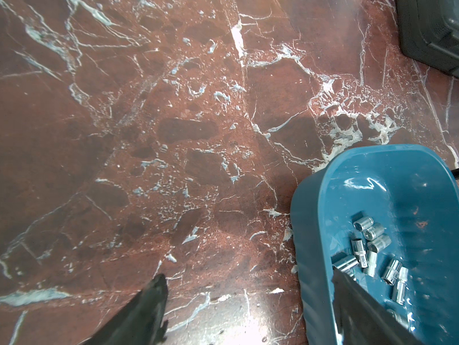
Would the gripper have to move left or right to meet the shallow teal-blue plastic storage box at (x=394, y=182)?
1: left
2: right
2: right

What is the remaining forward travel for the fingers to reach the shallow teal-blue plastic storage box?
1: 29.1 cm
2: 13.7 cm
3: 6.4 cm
2: 13.7 cm

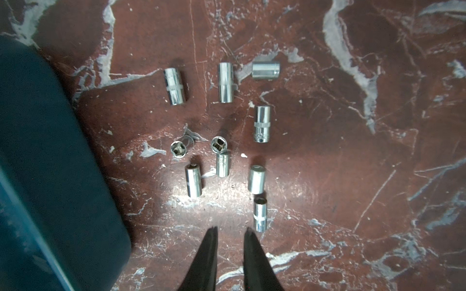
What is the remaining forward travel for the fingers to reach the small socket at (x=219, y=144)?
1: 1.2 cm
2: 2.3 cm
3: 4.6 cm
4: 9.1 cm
3: 4.6 cm

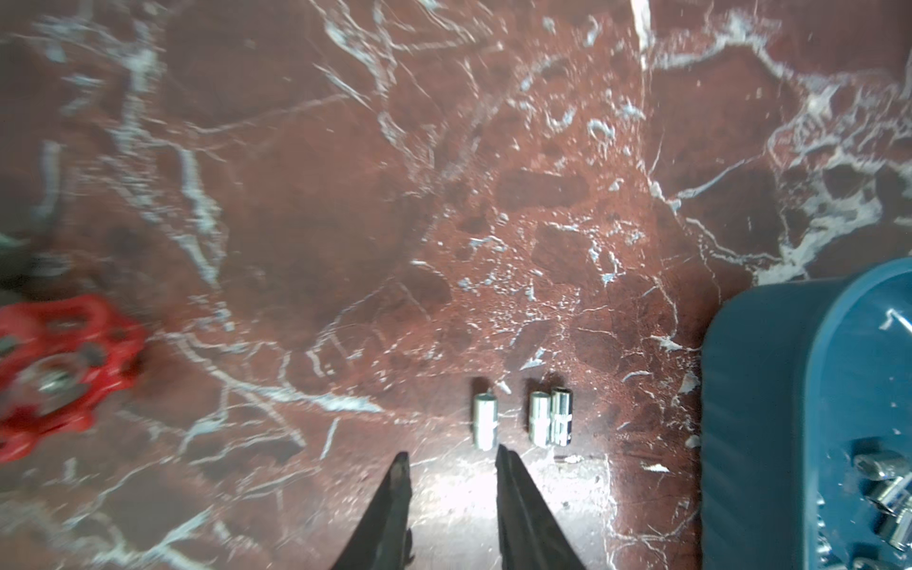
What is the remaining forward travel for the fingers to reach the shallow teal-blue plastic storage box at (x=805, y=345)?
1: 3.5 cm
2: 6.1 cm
1: 3.5 cm

